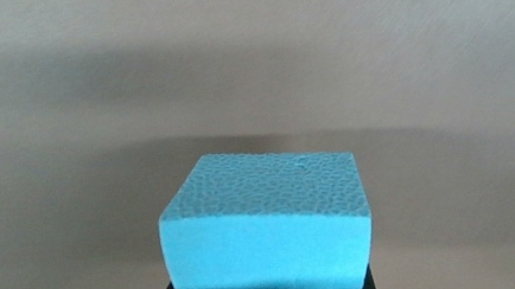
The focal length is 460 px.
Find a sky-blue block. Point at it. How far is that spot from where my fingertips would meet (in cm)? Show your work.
Where the fingertips would meet: at (275, 281), depth: about 16.4 cm
Sky-blue block: at (267, 231), depth: about 12.1 cm
Forward = object depth - fingertip depth = 12.1 - 16.4 = -4.3 cm
Right of the fingertips: about 0.1 cm
Down from the fingertips: about -2.9 cm
Total distance = sqrt(forward^2 + right^2 + down^2) = sqrt((-4.3)^2 + 0.1^2 + (-2.9)^2) = 5.2 cm
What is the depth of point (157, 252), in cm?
25.9
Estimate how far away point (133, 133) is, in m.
0.247
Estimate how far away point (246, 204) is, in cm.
12.8
